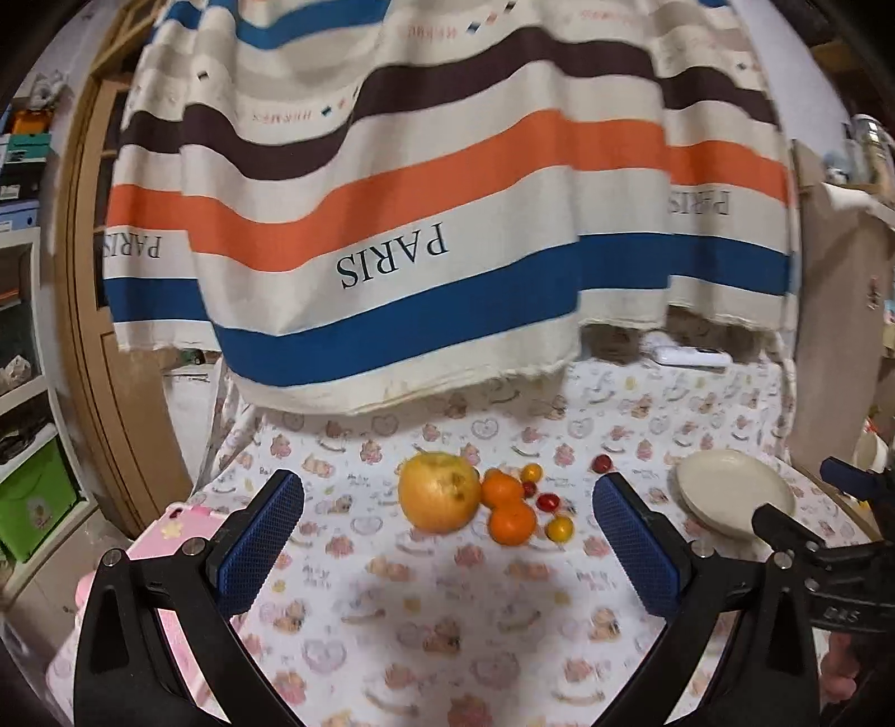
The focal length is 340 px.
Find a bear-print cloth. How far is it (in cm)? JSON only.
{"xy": [377, 622], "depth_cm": 22.4}
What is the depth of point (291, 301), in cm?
34.4
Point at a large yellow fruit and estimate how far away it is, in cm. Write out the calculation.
Pixel: (439, 490)
Opposite edges: (398, 492), (480, 492)
Apparent size = 480 − 398 = 82 px
Actual size ≈ 8.2 cm
Distance from the camera = focal length × actual size / apparent size = 340 × 8.2 / 82 = 34.0 cm
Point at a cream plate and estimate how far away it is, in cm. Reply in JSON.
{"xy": [722, 485], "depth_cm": 33.3}
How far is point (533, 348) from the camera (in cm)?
31.5
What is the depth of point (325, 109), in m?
0.325
